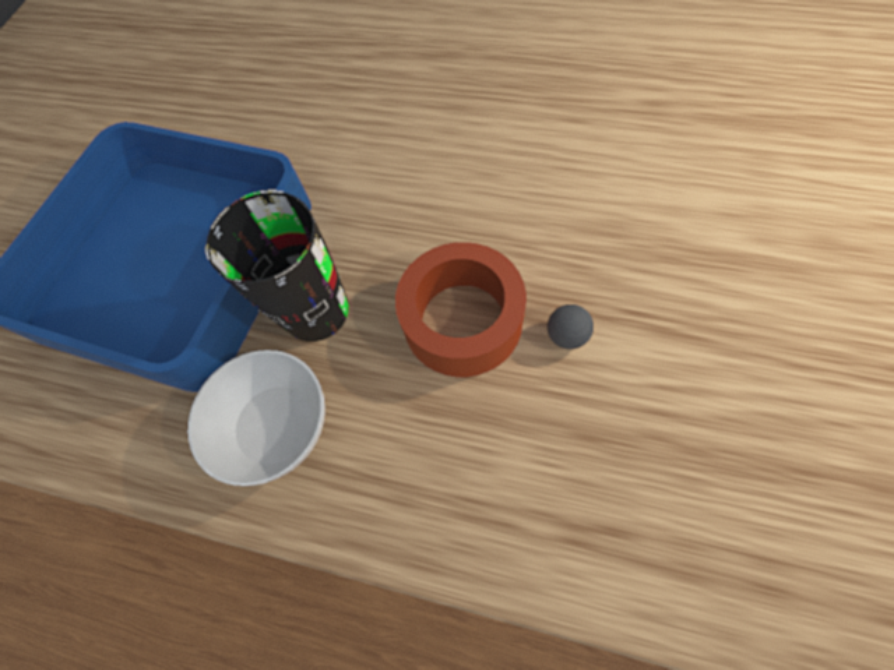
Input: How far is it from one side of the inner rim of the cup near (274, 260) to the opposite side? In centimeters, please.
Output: 7.9
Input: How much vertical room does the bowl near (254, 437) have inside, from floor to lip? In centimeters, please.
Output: 3.6
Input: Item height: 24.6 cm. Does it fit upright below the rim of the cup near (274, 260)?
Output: Nope
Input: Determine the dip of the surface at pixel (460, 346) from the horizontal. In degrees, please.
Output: 0
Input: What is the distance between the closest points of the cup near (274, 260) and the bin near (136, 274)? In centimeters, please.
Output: 1.8
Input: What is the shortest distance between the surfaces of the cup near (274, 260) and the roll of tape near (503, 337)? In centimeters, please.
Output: 5.1
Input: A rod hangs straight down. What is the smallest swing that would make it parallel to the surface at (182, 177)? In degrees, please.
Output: 90
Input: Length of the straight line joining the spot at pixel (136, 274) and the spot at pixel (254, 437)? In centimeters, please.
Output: 23.3
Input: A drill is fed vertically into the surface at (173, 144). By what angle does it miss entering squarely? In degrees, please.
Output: 90
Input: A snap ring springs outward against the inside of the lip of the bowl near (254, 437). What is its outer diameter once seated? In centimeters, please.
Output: 10.6
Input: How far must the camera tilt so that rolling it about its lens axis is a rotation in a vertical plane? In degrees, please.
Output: 66
